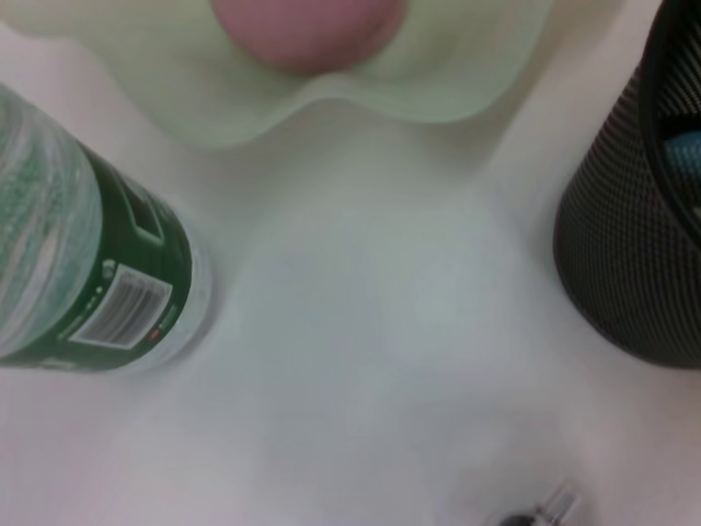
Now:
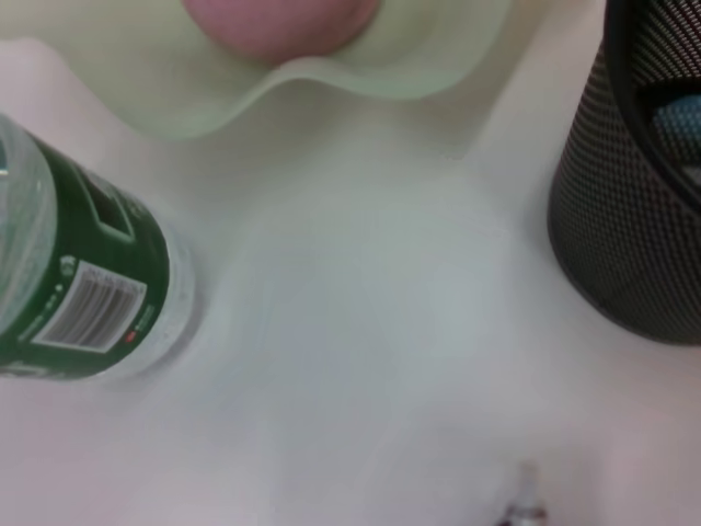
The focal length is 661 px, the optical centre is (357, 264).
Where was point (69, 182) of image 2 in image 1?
[111, 189]
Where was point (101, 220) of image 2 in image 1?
[137, 224]
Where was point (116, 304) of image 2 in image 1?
[145, 304]
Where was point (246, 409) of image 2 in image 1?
[256, 406]
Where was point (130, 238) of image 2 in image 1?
[161, 240]
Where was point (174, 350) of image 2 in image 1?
[187, 346]
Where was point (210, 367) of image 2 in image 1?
[222, 364]
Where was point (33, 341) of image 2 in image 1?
[70, 339]
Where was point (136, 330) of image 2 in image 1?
[159, 328]
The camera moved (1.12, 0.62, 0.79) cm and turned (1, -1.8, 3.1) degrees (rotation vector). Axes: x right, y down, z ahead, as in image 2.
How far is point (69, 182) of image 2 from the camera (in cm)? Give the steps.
Match in image 1: (111, 189)
Lens distortion: small
Without the rotation = (111, 189) rotated by (-1, 1.8, -3.1) degrees = (131, 214)
Shift in x = 131 - 69 = 62 px
Pixels from centre = 131 - 357 = -226 px
Depth = (focal length · move right - pixels from centre · move ahead) / shift = (661 · 1.12 - (-226) · 0.79) / 62 = (740.32 - (-178.54)) / 62 = 918.86 / 62 = 14.8 cm
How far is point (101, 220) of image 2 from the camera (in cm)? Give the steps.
Match in image 1: (137, 224)
Lens distortion: small
Without the rotation = (137, 224) rotated by (-1, 1.8, -3.1) degrees = (158, 247)
Shift in x = 158 - 101 = 57 px
Pixels from centre = 158 - 357 = -199 px
Depth = (focal length · move right - pixels from centre · move ahead) / shift = (661 · 1.12 - (-199) · 0.79) / 57 = (740.32 - (-157.21)) / 57 = 897.53 / 57 = 15.7 cm
